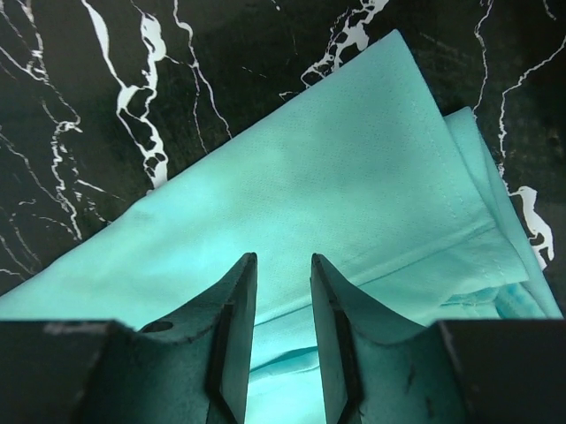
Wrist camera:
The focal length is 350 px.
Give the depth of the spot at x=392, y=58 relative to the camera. ~153mm
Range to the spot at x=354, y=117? ~173mm
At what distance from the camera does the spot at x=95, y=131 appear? ~195mm
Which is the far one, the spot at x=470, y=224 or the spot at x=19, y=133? The spot at x=19, y=133
